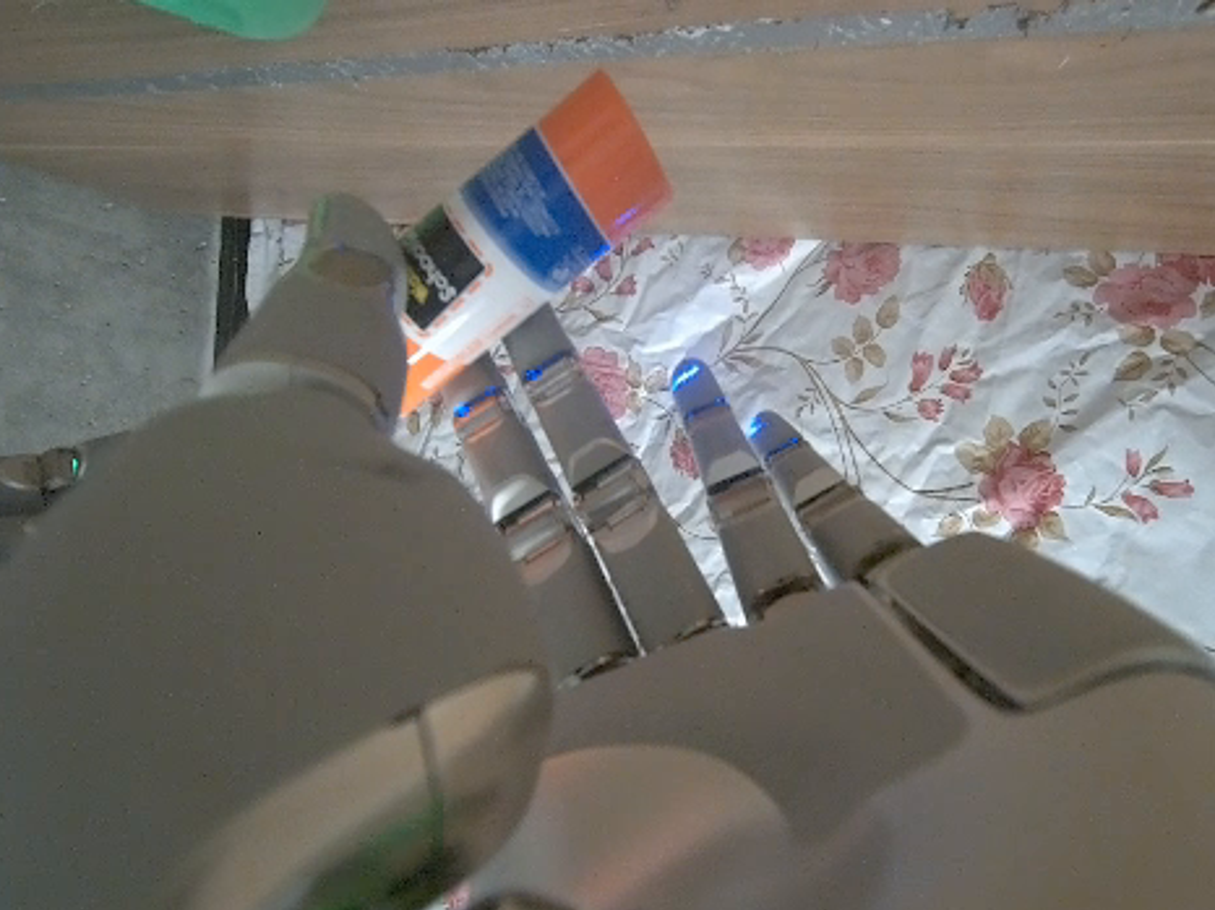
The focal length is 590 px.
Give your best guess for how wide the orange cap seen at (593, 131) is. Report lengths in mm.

16 millimeters.

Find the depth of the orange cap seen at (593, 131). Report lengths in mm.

110 millimeters.

